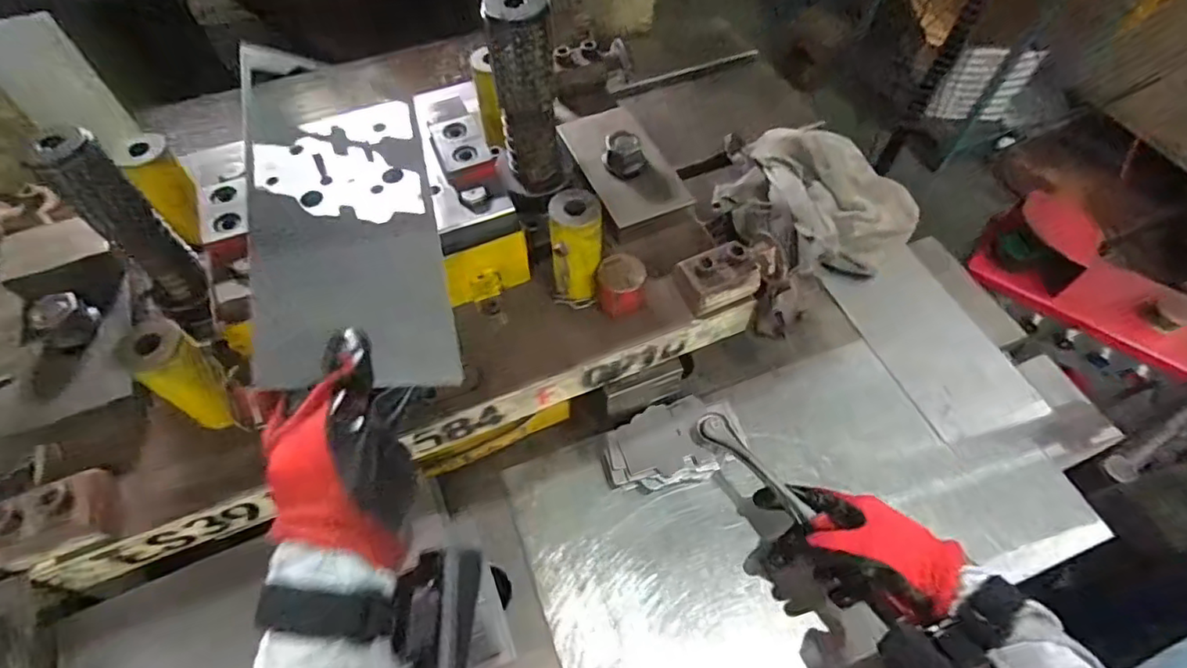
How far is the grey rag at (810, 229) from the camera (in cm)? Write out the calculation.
Edges: (779, 127), (778, 337)
True size ≈ 24.8 cm
Size in pixels = sqrt((779 - 778)^2 + (337 - 127)^2) = 210 px
Focal length ≈ 590 px
Distance from the camera = focal length * true size / size in pixels = 590 * 24.8 / 210 = 69.7 cm
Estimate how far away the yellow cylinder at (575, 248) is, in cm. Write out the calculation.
Edges: (573, 187), (581, 308)
True size ≈ 9.8 cm
Size in pixels = sqrt((581 - 573)^2 + (308 - 187)^2) = 121 px
Distance from the camera = focal length * true size / size in pixels = 590 * 9.8 / 121 = 47.8 cm
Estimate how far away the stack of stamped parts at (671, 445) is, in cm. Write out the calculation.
Edges: (604, 469), (744, 431)
True size ≈ 13.7 cm
Size in pixels = sqrt((744 - 604)^2 + (469 - 431)^2) = 145 px
Distance from the camera = focal length * true size / size in pixels = 590 * 13.7 / 145 = 55.7 cm
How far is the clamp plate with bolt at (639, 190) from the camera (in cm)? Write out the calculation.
Edges: (592, 114), (657, 217)
True size ≈ 11.7 cm
Size in pixels = sqrt((657 - 592)^2 + (217 - 114)^2) = 122 px
Distance from the camera = focal length * true size / size in pixels = 590 * 11.7 / 122 = 56.6 cm
